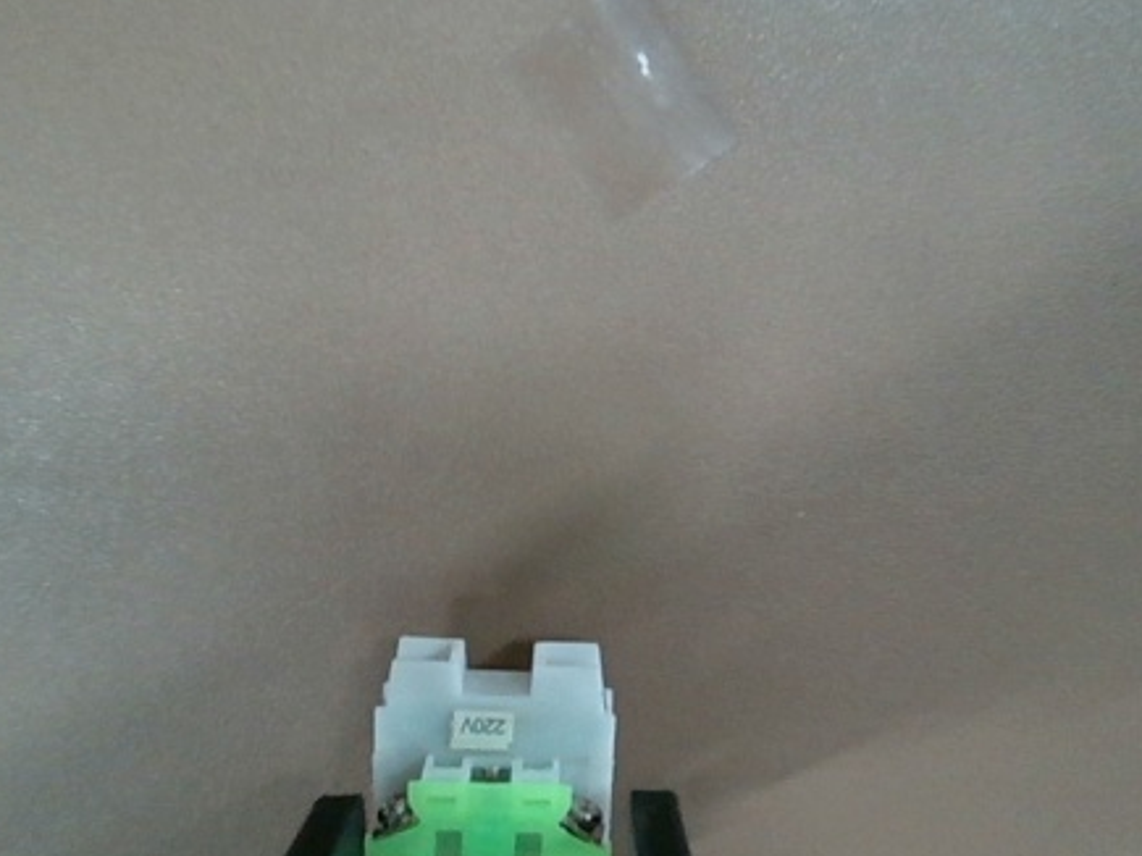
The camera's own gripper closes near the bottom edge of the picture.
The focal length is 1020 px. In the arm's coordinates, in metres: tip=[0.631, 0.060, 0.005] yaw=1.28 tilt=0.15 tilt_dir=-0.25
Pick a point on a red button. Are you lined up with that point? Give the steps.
Red button: at (489, 833)
Going straight down, the gripper lands at: (498, 850)
Offset right in the image ≈ 0.001 m
Offset up in the image ≈ 0.012 m
Image right, in the arm's axes = (cos(yaw), sin(yaw)) = (cos(1.28), sin(1.28)) = (0.287, 0.958)
Image up, in the arm's axes = (-sin(yaw), cos(yaw)) = (-0.958, 0.287)
Move = offset right × image right + offset up × image up = 0.001 × (0.287, 0.958) + 0.012 × (-0.958, 0.287) = (-0.011, 0.004) m
Goal = tip + move = (0.631, 0.060) + (-0.011, 0.004) = (0.620, 0.064) m
Length of the move = √((-0.011)² + 0.004²) = 0.012 m
Lined up (within 0.02 m)? 0.012 < 0.02, so yes
